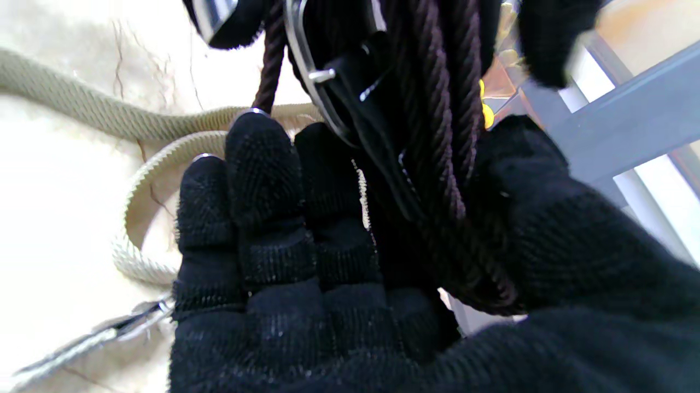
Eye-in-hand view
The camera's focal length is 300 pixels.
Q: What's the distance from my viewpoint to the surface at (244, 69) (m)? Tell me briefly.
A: The z-distance from the camera to the surface at (244, 69) is 0.344 meters.
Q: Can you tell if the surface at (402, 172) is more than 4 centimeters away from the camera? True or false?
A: true
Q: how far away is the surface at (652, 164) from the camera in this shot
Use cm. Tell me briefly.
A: The surface at (652, 164) appears at a camera distance of 28.1 centimeters.
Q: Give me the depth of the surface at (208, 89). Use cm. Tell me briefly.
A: Along the camera's viewing axis, the surface at (208, 89) is 29.2 centimeters out.
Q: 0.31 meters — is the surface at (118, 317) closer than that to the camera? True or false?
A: true
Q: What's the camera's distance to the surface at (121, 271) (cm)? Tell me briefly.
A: Measured from the camera, the surface at (121, 271) is 18.0 centimeters away.
